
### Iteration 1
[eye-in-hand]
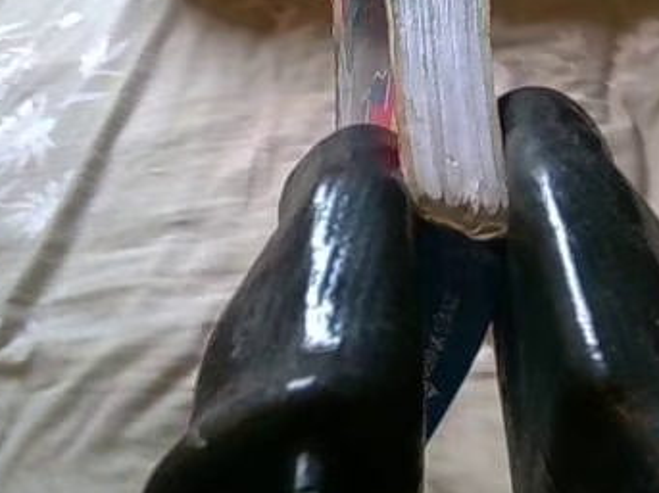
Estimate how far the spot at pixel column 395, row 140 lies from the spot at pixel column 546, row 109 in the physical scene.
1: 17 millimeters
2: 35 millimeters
1
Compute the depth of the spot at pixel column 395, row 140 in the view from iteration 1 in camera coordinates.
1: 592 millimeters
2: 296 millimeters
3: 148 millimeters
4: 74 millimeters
4

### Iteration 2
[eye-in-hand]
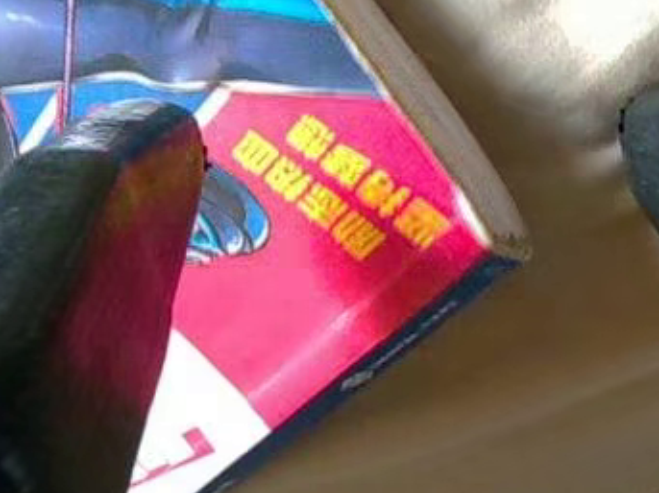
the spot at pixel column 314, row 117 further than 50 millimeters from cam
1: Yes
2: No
1
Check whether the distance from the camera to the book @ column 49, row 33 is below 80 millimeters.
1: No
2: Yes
1
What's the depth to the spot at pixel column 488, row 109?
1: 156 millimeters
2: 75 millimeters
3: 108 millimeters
3
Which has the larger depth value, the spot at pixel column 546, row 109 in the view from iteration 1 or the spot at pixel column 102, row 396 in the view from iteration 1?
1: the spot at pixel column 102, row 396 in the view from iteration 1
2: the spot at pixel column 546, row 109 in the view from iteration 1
1
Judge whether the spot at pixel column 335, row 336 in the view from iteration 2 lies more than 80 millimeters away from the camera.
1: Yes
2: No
1
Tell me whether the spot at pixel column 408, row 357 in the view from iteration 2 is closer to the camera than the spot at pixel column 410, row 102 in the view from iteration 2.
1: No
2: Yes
1
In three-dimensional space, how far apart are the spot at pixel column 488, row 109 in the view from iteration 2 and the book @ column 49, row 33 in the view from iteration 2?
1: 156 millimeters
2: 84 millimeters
2
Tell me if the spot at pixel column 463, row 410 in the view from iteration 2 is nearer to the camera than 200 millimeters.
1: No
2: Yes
2
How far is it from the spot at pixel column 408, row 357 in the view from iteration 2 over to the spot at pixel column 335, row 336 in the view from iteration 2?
19 millimeters.
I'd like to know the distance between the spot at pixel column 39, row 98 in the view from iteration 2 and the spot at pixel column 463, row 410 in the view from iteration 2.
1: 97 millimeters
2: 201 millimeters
1
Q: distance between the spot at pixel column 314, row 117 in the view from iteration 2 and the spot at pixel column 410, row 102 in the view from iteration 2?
15 millimeters.
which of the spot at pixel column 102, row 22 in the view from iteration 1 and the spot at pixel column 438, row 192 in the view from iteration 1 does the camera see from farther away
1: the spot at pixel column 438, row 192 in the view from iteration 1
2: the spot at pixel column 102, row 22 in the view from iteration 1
2
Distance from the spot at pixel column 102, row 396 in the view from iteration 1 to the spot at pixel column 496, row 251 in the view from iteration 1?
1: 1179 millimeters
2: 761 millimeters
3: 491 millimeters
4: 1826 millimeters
3
